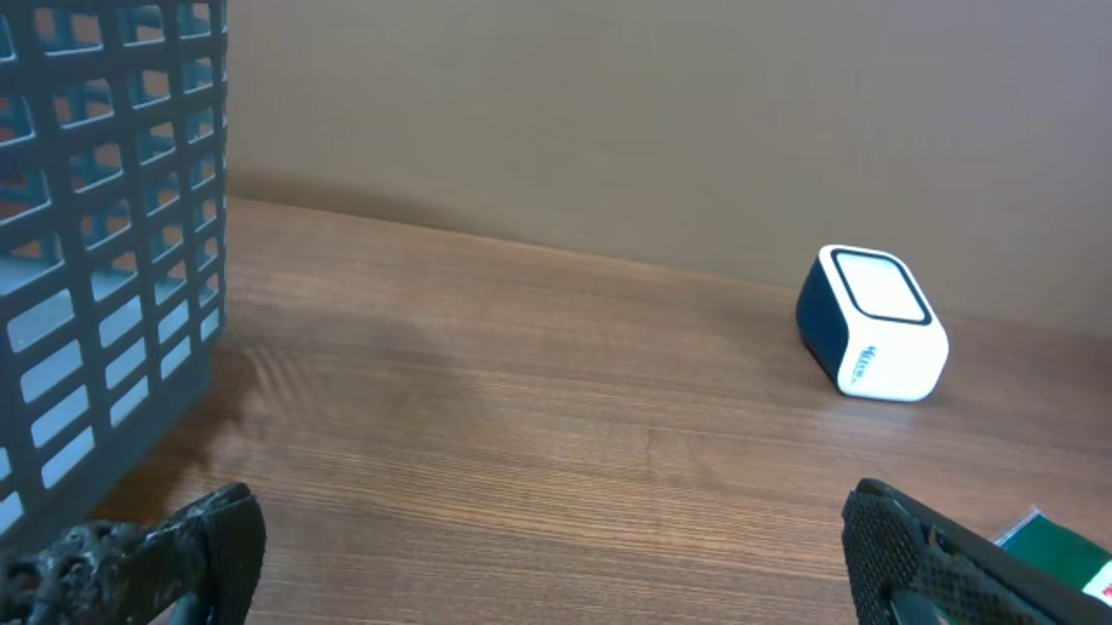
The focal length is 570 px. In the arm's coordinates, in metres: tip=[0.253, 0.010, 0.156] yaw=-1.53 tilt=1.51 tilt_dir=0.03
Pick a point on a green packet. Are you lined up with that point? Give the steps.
Green packet: at (1045, 544)
Where the gripper would land if it went straight down: below the picture
Gap right in the picture ≈ 0.327 m
Gap up in the picture ≈ 0.158 m
Picture right, in the arm's axes = (cos(yaw), sin(yaw)) = (cos(-1.53), sin(-1.53)) = (0.041, -0.999)
Picture up, in the arm's axes = (-sin(yaw), cos(yaw)) = (0.999, 0.041)
Move = gap right · picture right + gap up · picture up = 0.327 · (0.041, -0.999) + 0.158 · (0.999, 0.041) = (0.171, -0.320) m
Target = tip + move = (0.253, 0.010) + (0.171, -0.320) = (0.424, -0.310) m
Length of the move = √(0.171² + (-0.320)²) = 0.363 m
Lined up (within 0.02 m)? 0.363 ≥ 0.02, so no
